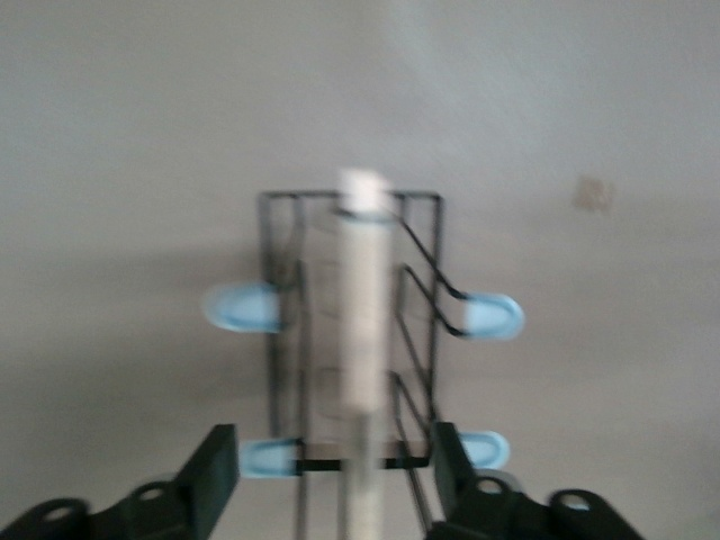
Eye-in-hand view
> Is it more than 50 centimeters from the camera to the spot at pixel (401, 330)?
No.
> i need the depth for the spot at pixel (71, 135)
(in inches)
12.2 inches from the camera.
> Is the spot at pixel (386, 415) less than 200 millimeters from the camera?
No.
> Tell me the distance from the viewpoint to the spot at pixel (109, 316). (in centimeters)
Maybe 33.9 centimeters.
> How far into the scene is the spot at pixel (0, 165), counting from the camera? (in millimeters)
Roughly 312 millimeters.
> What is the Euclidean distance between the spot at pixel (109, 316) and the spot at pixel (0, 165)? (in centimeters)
13.1 centimeters
